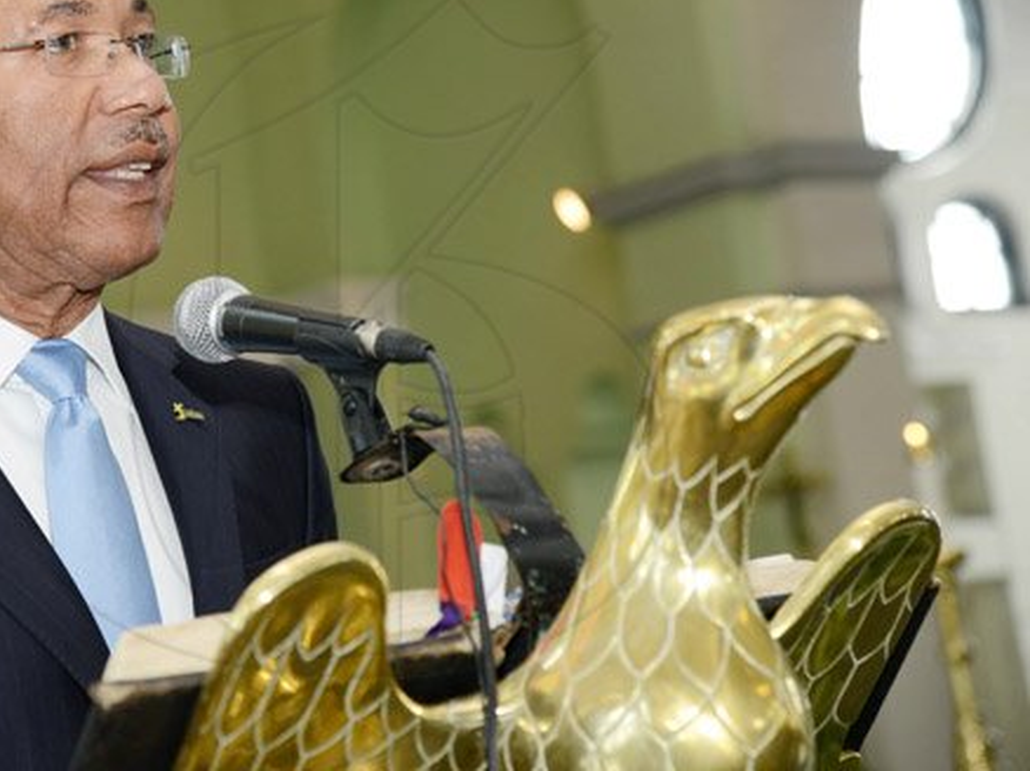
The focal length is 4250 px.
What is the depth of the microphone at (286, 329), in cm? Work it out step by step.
Edge pixels: (174, 335), (427, 340)
True span across the view ≈ 12.8 cm
Apparent span = √((427 − 174)² + (340 − 335)²) = 253 px
Depth = focal length × true span ÷ apparent span = 4250 × 12.8 ÷ 253 = 215.0 cm
